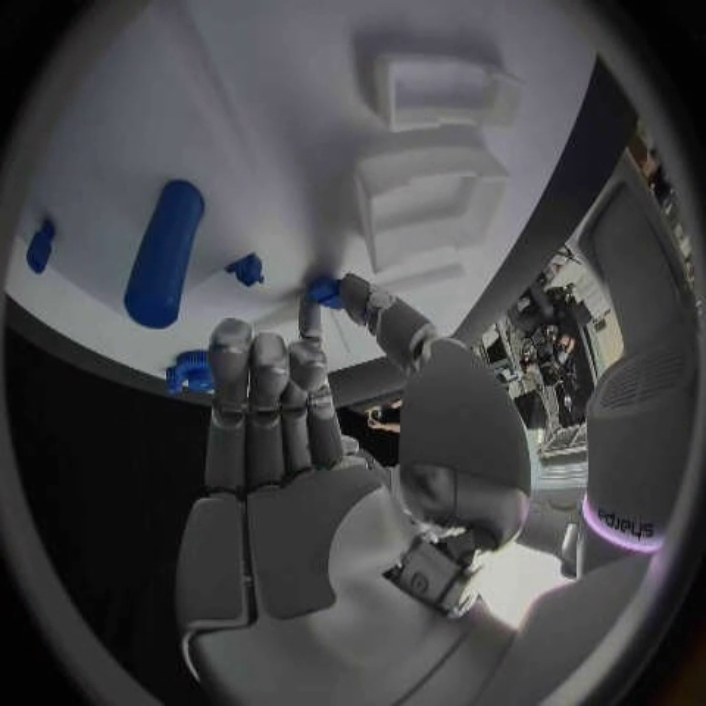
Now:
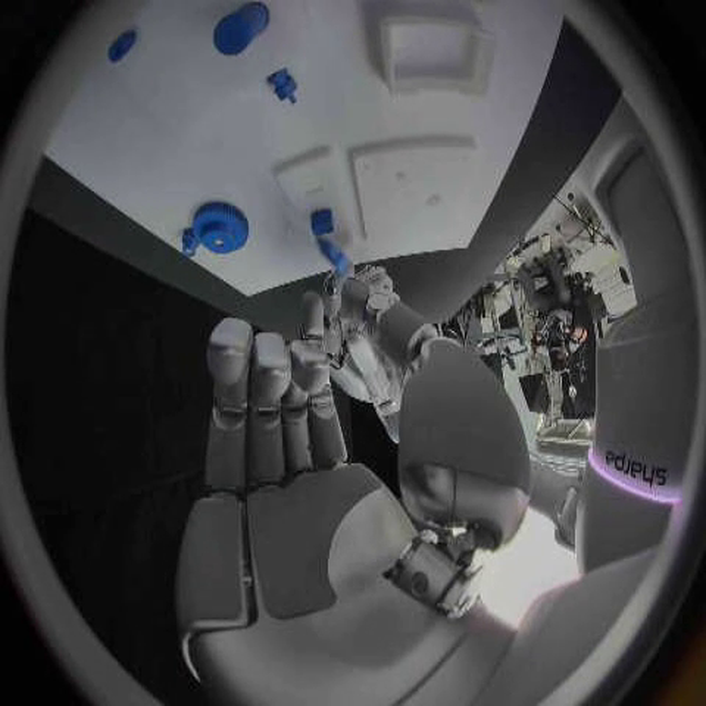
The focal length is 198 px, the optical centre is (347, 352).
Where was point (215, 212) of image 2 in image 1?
[196, 361]
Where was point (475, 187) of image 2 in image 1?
[462, 297]
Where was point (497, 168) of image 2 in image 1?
[485, 276]
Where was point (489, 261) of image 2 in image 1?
[475, 334]
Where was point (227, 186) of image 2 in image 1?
[204, 339]
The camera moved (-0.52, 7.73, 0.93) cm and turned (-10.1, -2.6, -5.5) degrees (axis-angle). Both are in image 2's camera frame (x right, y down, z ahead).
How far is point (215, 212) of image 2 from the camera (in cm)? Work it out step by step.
Match in image 1: (196, 361)
Lens distortion: too large to triangulate
Estimated depth ≈ 15.1 cm
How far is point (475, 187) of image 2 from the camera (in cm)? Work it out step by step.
Match in image 1: (462, 297)
Lens distortion: too large to triangulate
Estimated depth ≈ 15.7 cm
